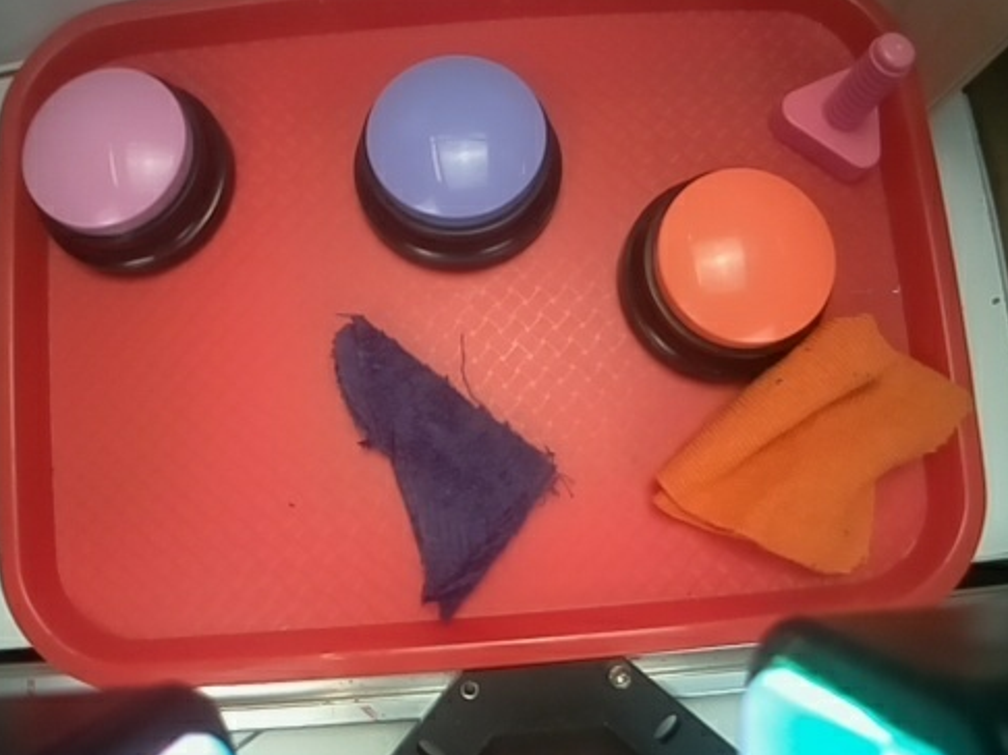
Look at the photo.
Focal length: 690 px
The width of the purple button at (x=455, y=133) is 72 mm.
In camera coordinates, the purple button at (x=455, y=133) has a depth of 266 mm.
